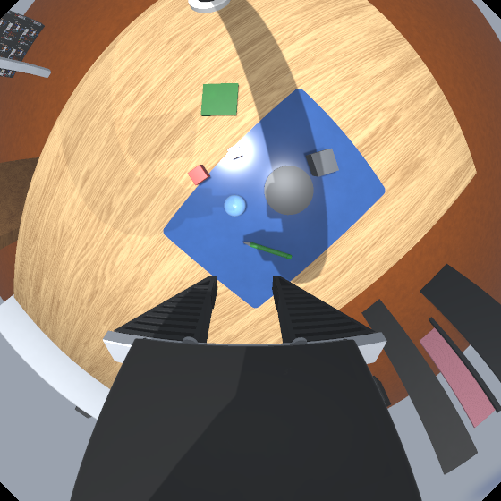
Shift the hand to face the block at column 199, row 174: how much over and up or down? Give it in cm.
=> Left: 8.3 centimeters, then up: 4.4 centimeters
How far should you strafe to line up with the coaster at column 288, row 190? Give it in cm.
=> Right: 8.0 centimeters
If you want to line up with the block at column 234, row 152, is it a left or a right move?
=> Left
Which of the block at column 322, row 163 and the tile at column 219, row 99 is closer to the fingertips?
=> The block
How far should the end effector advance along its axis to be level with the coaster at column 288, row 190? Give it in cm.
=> Around 29.9 centimeters
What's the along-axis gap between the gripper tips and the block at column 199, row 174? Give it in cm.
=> Around 28.1 centimeters
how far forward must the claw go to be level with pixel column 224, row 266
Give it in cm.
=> Around 30.4 centimeters
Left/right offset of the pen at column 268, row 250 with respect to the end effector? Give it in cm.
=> Right: 4.5 centimeters
